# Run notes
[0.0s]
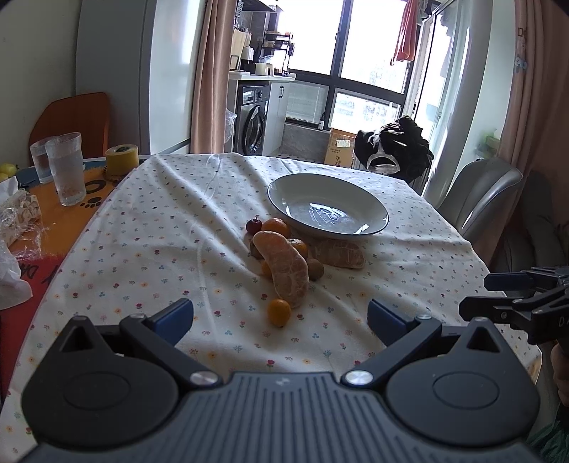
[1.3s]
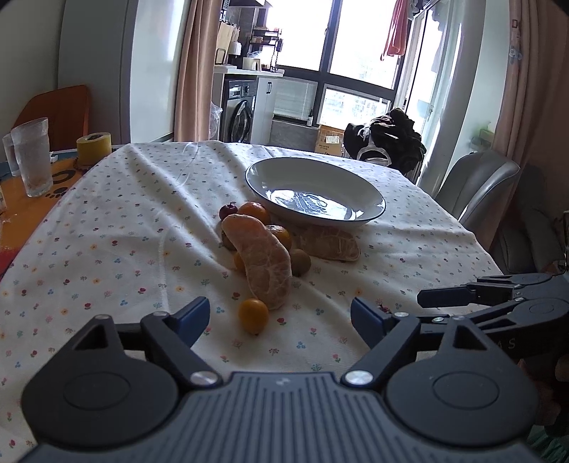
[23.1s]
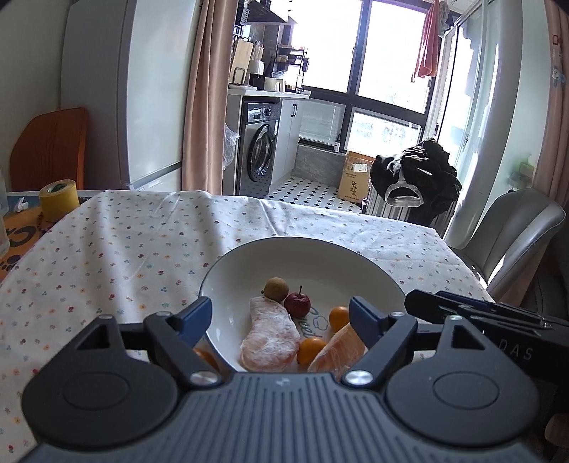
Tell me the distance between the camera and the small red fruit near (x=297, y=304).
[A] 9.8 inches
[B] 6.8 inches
A
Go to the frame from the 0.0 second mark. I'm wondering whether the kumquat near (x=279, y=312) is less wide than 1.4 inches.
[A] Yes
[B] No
A
